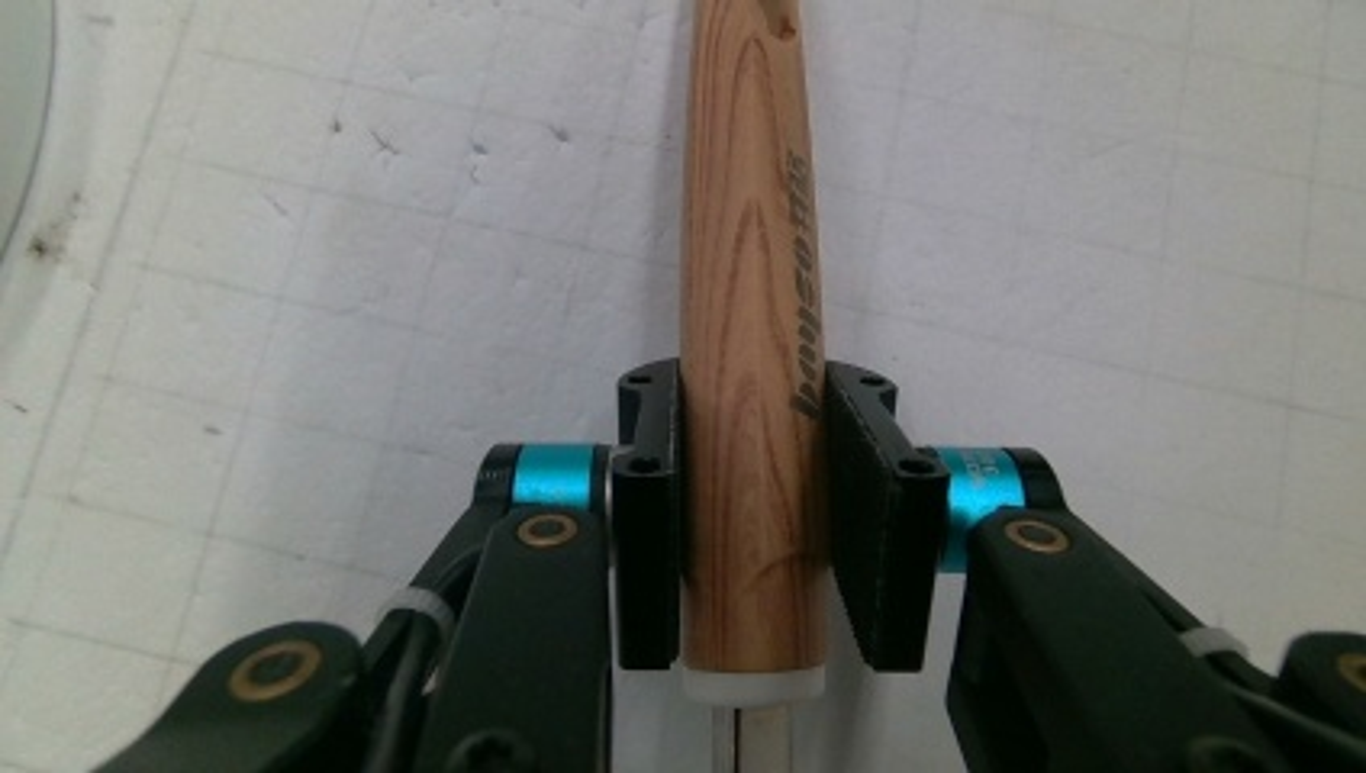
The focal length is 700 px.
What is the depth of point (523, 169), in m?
0.12
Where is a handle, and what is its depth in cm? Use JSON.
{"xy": [749, 291], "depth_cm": 8.3}
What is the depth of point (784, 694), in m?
0.07
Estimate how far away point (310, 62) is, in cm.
12.0
